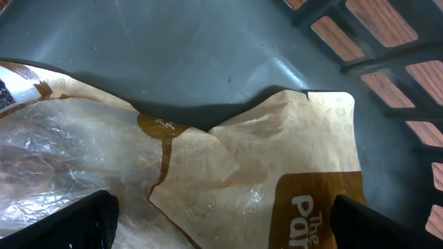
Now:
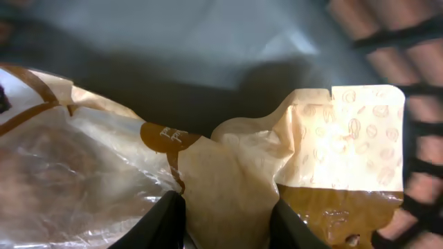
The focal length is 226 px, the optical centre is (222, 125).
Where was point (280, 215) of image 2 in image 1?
on the gripper
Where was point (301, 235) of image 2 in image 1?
on the gripper
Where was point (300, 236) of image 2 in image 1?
on the gripper
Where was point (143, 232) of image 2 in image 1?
on the gripper
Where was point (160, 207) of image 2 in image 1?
on the gripper
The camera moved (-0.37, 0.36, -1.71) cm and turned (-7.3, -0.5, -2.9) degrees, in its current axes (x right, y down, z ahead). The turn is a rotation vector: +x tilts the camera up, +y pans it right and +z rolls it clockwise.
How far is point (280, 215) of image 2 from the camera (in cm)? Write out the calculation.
Same point in image 1: it moves with the camera, so can't triangulate
Depth by eye: about 7.3 cm
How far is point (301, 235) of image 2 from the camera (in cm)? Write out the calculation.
Same point in image 1: it moves with the camera, so can't triangulate
Depth by eye: about 6.0 cm
